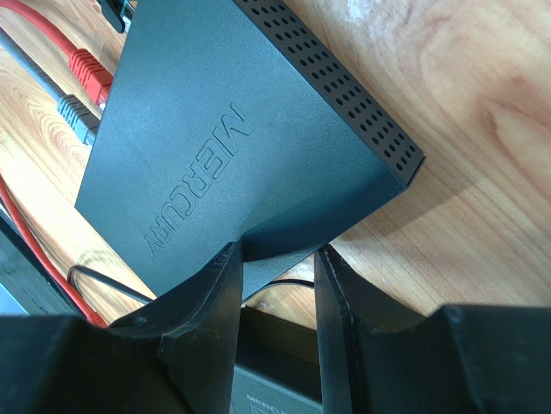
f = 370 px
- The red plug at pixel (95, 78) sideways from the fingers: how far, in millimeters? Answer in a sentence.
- The side offset from the fingertips to the red plug at pixel (95, 78) works out to 80 mm to the left.
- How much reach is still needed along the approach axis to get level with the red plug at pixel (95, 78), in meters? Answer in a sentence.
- In the gripper's forward direction, the gap from the tips to the red plug at pixel (95, 78) measures 0.063 m.
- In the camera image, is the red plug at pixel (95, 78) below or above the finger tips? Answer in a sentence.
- In the camera image, the red plug at pixel (95, 78) is above the finger tips.
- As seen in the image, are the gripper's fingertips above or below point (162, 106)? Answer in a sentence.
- The gripper's fingertips appear below point (162, 106) in the image.
